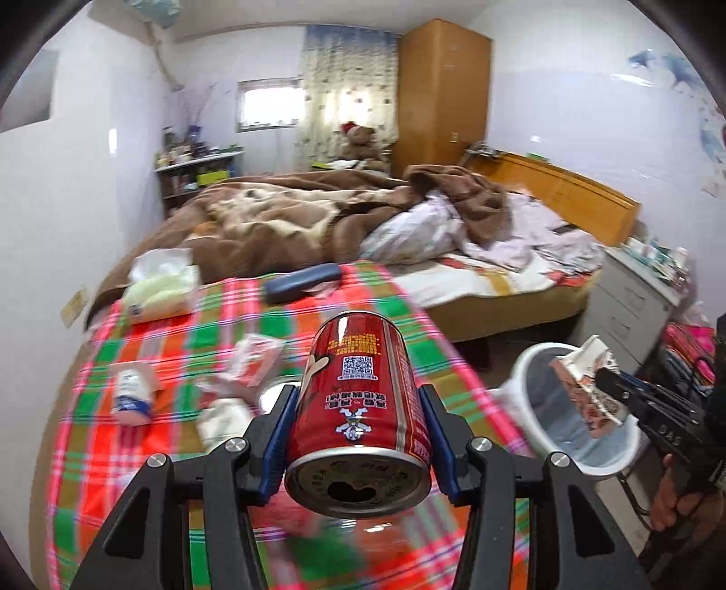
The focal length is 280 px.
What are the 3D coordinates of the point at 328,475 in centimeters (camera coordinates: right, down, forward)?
(-1.0, 5.0, 7.9)

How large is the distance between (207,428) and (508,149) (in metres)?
2.339

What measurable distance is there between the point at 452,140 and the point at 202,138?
2183 mm

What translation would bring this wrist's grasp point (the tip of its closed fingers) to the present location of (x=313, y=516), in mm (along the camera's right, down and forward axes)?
(-40, 134, 61)

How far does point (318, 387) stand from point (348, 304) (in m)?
0.346

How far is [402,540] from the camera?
0.176m

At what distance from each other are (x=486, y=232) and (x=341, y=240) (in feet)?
2.033

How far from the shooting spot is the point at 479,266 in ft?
2.852

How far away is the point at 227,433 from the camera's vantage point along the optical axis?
20.3cm

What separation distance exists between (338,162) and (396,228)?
6.254 feet

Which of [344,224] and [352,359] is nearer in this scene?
[352,359]

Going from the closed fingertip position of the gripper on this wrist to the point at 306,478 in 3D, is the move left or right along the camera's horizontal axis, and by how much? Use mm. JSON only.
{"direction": "left", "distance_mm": 17}

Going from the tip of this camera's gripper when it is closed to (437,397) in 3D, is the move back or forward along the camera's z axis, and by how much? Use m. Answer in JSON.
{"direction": "back", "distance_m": 0.026}

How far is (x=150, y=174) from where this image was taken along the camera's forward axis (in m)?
1.485

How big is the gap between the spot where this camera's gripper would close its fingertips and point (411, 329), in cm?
28.2

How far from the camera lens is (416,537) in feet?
0.585

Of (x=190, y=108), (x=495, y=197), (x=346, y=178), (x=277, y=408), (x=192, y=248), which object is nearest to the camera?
(x=277, y=408)

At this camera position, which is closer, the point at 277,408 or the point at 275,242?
the point at 277,408

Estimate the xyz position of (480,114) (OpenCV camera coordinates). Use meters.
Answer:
(0.981, -1.663, 1.673)

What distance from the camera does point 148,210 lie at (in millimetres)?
1534

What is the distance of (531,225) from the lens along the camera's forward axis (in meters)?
1.116

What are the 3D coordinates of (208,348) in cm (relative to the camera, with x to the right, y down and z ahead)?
(-20.9, 4.2, 34.3)

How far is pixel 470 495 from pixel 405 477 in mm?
23

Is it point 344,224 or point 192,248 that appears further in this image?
point 344,224

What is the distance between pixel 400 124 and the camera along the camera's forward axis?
6.930 feet

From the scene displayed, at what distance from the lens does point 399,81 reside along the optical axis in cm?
190.1

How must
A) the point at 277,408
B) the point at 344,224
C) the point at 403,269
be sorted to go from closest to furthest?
the point at 277,408
the point at 344,224
the point at 403,269
